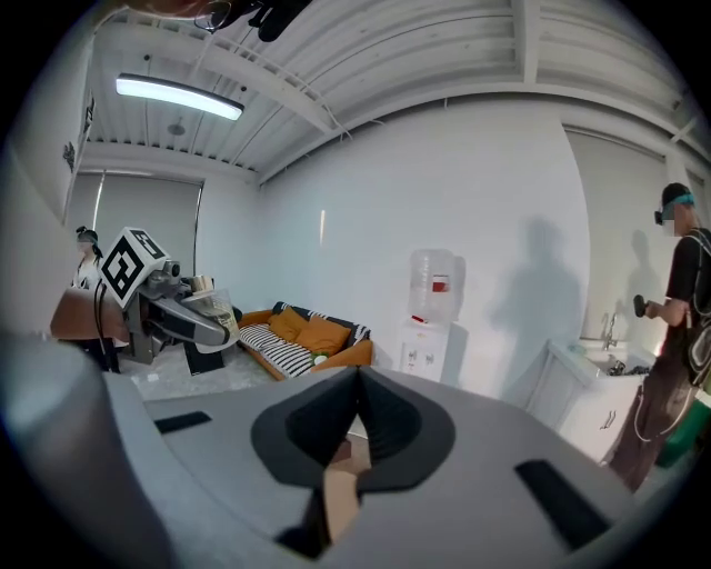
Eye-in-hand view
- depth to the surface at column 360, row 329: 1.59 m
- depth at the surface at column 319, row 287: 1.96 m
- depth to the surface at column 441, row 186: 1.14 m
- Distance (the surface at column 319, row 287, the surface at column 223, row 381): 1.56 m
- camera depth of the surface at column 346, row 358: 1.25 m
